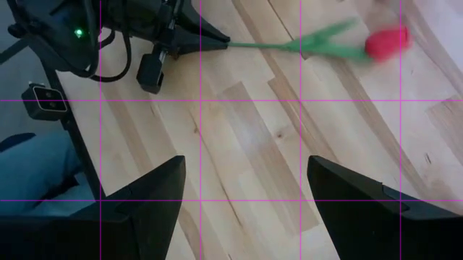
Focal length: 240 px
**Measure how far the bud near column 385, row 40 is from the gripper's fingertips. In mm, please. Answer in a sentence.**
I'd put it at 285 millimetres.

